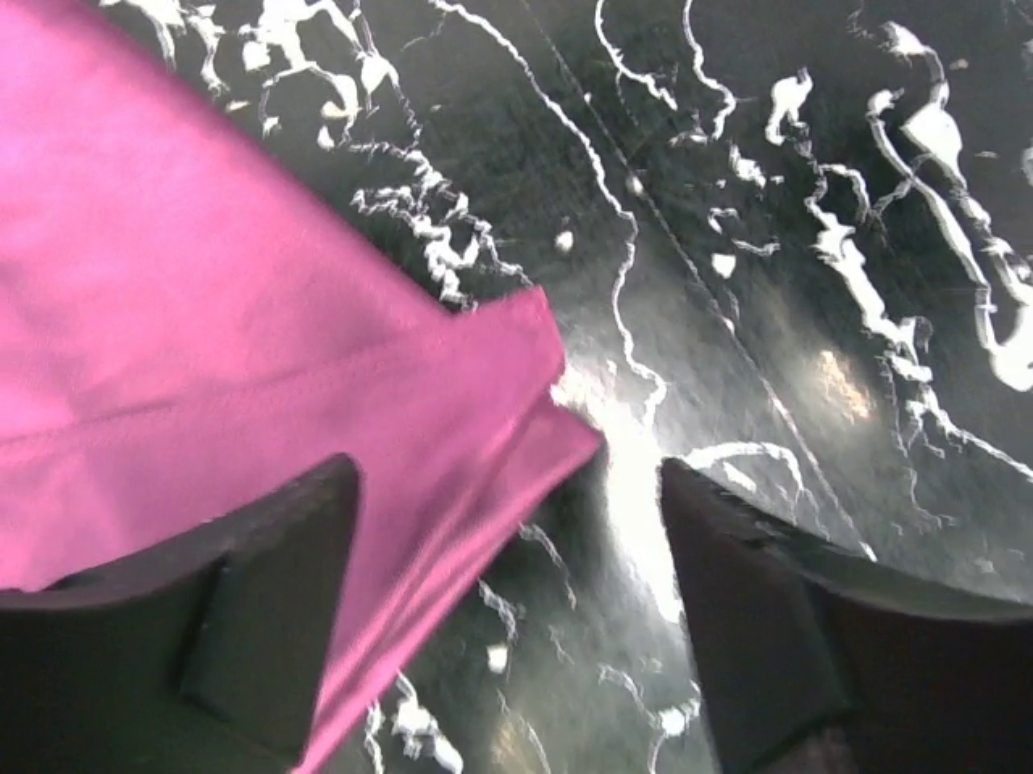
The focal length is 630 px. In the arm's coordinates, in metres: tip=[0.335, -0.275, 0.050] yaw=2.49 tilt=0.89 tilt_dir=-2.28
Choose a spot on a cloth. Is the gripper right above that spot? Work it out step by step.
Cloth: pixel (205, 339)
Where the gripper would land: (506, 468)
Offset right in the image: about -0.083 m
Offset up in the image: about 0.033 m
Image right, in the arm's axes = (cos(yaw), sin(yaw)) = (cos(2.49), sin(2.49)) = (-0.795, 0.606)
Image up, in the arm's axes = (-sin(yaw), cos(yaw)) = (-0.606, -0.795)
Move = offset right * image right + offset up * image up = -0.083 * (-0.795, 0.606) + 0.033 * (-0.606, -0.795) = (0.046, -0.077) m
New position = tip + move = (0.335, -0.275) + (0.046, -0.077) = (0.381, -0.352) m
Length of the move = sqrt(0.046^2 + (-0.077)^2) = 0.090 m
Lined up (within 0.02 m)? 0.090 >= 0.02, so no
